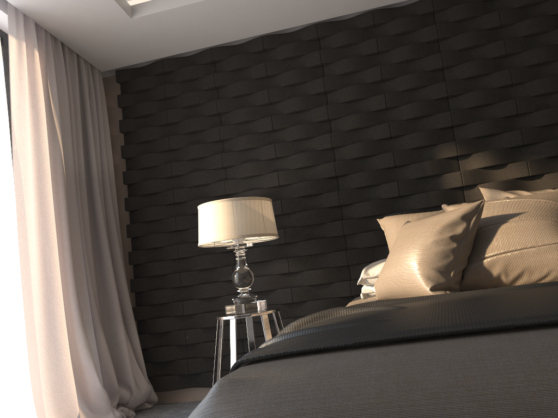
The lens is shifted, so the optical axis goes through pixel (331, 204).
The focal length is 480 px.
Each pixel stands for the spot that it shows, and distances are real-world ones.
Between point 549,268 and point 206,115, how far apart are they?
8.33 ft

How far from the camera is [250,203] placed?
265 centimetres

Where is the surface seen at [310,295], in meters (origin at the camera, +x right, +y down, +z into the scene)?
(-0.14, 0.61, 3.18)

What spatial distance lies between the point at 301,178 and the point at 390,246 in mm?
997

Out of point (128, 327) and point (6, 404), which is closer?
point (6, 404)

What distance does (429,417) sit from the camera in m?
0.90

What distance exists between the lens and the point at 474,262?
1989 mm

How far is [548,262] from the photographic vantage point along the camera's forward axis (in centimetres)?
188

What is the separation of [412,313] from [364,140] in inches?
77.8

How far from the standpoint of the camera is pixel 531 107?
2.99m

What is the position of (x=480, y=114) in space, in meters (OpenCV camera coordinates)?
(0.96, -0.58, 3.08)

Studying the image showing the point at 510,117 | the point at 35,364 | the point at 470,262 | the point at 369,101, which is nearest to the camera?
the point at 470,262

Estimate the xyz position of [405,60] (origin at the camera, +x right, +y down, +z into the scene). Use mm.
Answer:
(493, -960, 3191)

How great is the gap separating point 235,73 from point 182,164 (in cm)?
76

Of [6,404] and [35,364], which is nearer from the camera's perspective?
[6,404]

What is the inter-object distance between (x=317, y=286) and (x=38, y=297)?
1618mm

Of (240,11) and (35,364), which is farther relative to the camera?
(240,11)

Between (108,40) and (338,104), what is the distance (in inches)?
63.6

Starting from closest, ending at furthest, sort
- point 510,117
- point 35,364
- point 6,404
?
point 6,404
point 35,364
point 510,117

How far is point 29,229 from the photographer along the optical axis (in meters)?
2.64

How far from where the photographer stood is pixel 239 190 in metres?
3.36

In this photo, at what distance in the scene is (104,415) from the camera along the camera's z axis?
2.82 m

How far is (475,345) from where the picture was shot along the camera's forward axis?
105 cm
